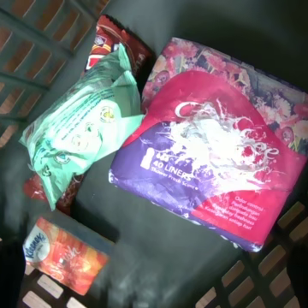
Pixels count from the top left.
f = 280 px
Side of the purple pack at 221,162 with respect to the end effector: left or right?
That's right.
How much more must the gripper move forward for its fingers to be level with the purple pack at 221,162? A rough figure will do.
Roughly 105 millimetres.
